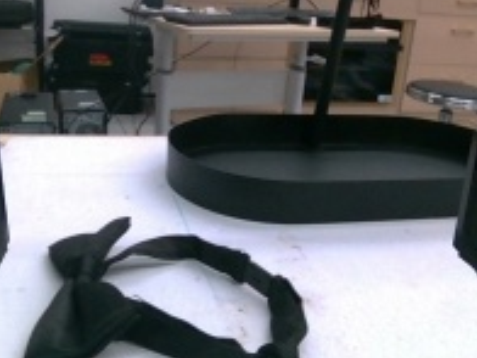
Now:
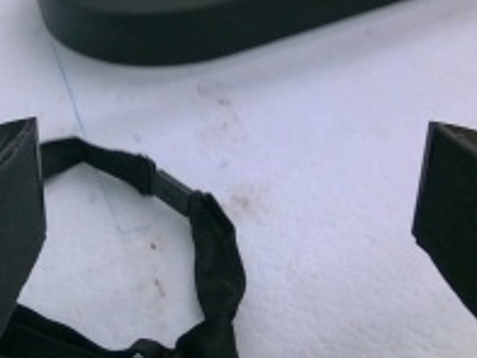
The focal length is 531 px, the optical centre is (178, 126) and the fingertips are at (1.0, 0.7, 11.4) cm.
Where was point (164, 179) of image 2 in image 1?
[255, 267]
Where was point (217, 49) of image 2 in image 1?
[294, 218]
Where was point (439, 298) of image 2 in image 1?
out of view
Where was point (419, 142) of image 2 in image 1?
[440, 294]
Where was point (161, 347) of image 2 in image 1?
[246, 351]
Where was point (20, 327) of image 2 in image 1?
[150, 319]
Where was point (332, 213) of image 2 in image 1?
[371, 319]
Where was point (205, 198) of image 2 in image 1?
[284, 280]
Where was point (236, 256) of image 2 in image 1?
[302, 314]
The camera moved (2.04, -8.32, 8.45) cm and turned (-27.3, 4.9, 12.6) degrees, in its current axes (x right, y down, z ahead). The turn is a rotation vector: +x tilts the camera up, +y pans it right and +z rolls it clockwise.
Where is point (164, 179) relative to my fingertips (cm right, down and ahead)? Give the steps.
In image 1: (255, 267)
Lens distortion: small
Without the rotation = (255, 267) rotated by (27.3, -4.9, -12.6) degrees = (209, -4)
Disparity in y = -4 - 179 = -183 px
Pixels from centre = -4 - 126 = -130 px
Depth = (focal length * move down - pixels from centre * move ahead) / disparity = (531 * (-8.32) - (-130) * 8.45) / (-183) = (-4417.92 - (-1098.5)) / (-183) = -3319.42 / (-183) = 18.1 cm
Right of the camera = (x - centre x) * depth / focal length = (164 - 178) * 18.1 / 531 = -0.5 cm
Down from the camera = (y - centre y) * depth / focal length = (179 - 126) * 18.1 / 531 = 1.8 cm
From the fingertips = (right, down, depth) - fingertips = (-0.5, 1.8, 18.1) - (1.0, 0.7, 11.4) = (-1.5, 1.1, 6.7) cm
Between the fingers? no
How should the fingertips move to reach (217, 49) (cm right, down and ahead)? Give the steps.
In image 1: (294, 218)
Lens distortion: small
Without the rotation = (294, 218) rotated by (27.3, -4.9, -12.6) degrees = (240, -63)
Disparity in y = -63 - 49 = -112 px
Pixels from centre = -63 - 126 = -189 px
Depth = (focal length * move down - pixels from centre * move ahead) / disparity = (531 * (-8.32) - (-189) * 8.45) / (-112) = (-4417.92 - (-1597.05)) / (-112) = -2820.87 / (-112) = 25.2 cm
Right of the camera = (x - centre x) * depth / focal length = (217 - 178) * 25.2 / 531 = 1.9 cm
Down from the camera = (y - centre y) * depth / focal length = (49 - 126) * 25.2 / 531 = -3.7 cm
From the fingertips = (right, down, depth) - fingertips = (1.9, -3.7, 25.2) - (1.0, 0.7, 11.4) = (0.9, -4.4, 13.8) cm
Between the fingers? no
